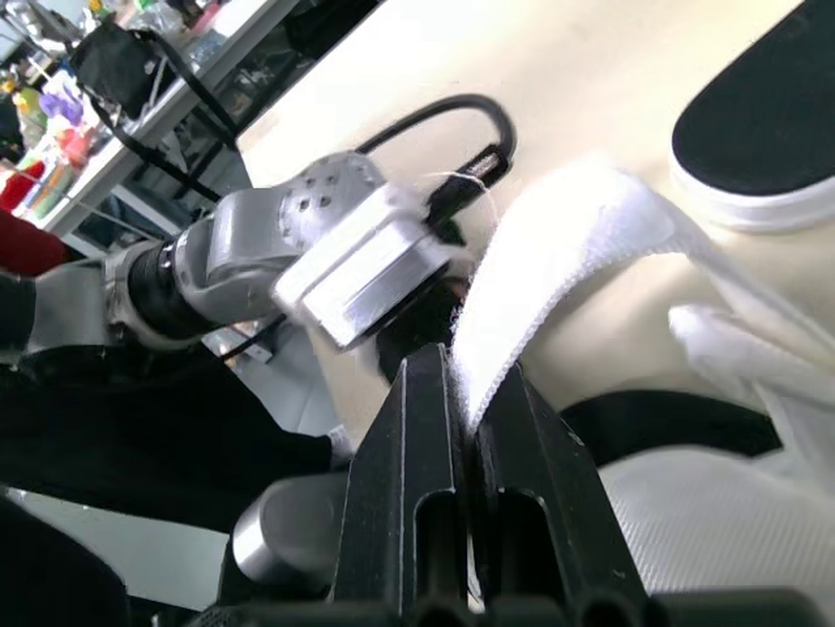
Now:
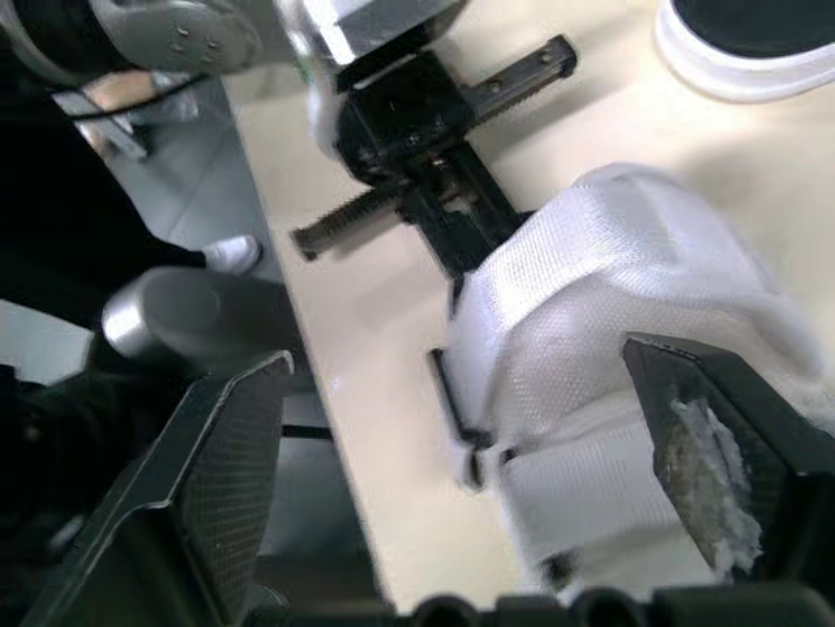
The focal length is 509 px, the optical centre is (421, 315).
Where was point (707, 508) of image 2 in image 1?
on the gripper
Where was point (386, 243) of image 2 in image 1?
hidden
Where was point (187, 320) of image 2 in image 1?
[304, 532]
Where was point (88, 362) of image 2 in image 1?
[221, 590]
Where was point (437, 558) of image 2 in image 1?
out of view
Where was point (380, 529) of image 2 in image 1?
out of view
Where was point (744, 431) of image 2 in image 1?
on the gripper
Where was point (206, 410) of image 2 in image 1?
on the gripper
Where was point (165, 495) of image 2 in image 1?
on the gripper
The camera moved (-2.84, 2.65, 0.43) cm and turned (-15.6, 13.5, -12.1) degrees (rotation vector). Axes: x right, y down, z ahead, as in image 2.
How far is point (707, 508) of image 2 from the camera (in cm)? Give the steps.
In image 1: it moves with the camera, so can't triangulate
Depth ≈ 7.7 cm
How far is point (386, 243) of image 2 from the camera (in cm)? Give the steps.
In image 1: hidden, so can't triangulate
Depth ≈ 24.3 cm
